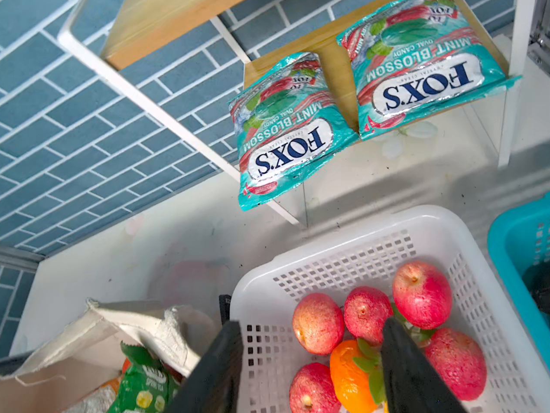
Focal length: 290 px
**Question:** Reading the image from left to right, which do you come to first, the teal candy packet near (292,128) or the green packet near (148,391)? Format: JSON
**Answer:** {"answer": "the green packet"}

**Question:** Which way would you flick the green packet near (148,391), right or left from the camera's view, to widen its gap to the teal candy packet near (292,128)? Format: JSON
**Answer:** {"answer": "left"}

